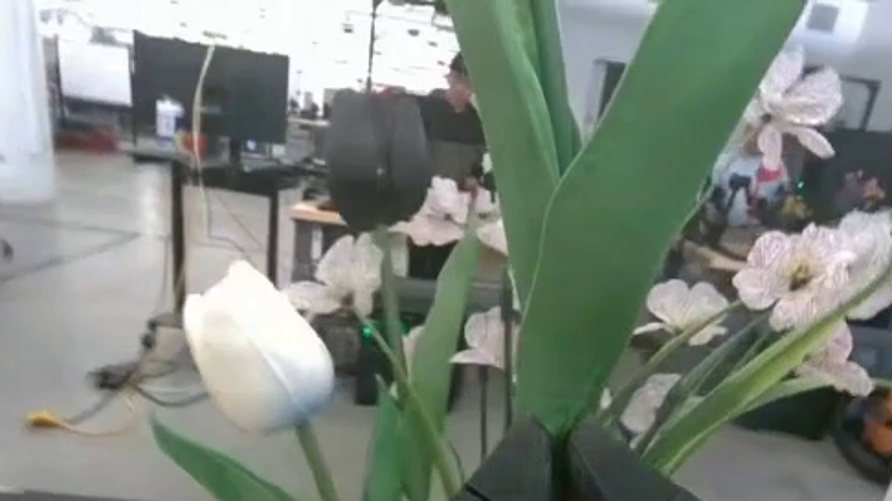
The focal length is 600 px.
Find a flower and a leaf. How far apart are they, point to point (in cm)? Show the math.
Flower: at (259, 349), depth: about 15.7 cm
Leaf: at (711, 43), depth: about 8.9 cm
Offset in the image plane: about 10.6 cm
Depth offset = 15.7 - 8.9 = 6.8 cm
Total distance = sqrt(offset in the image plane^2 + depth offset^2) = sqrt(10.6^2 + 6.8^2) = 12.6 cm
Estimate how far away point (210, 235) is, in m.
3.620
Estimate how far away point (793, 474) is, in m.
2.788
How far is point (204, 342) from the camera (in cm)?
16.1
